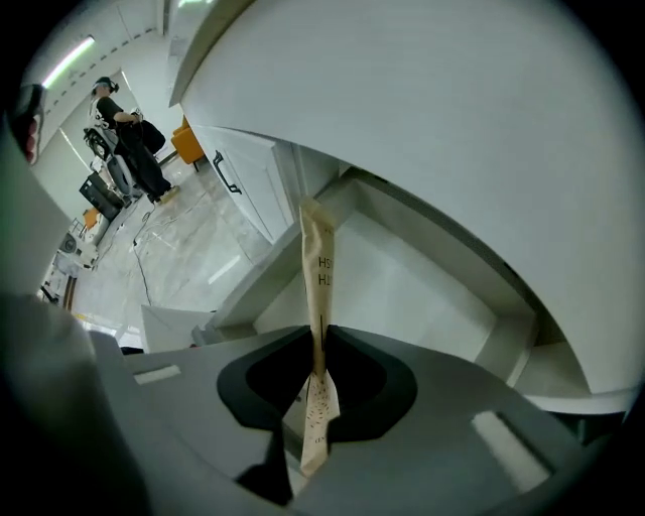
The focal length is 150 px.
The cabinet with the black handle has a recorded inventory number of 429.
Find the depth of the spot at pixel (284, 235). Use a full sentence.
From the lens, the spot at pixel (284, 235) is about 14.4 cm away.
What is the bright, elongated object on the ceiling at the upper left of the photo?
It is a ceiling light.
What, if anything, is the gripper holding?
A thin tan packet with dark printing.
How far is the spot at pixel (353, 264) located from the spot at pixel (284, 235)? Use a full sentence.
In the real scene, the spot at pixel (353, 264) and the spot at pixel (284, 235) are separated by 8.0 cm, point to point.
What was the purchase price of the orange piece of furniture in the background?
The photo cannot show its price.
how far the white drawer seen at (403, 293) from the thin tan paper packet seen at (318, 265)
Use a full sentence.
Measured in 3D, the distance from the white drawer seen at (403, 293) to the thin tan paper packet seen at (318, 265) is 10.6 cm.
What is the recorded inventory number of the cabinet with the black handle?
The recorded inventory number of the cabinet is 429.
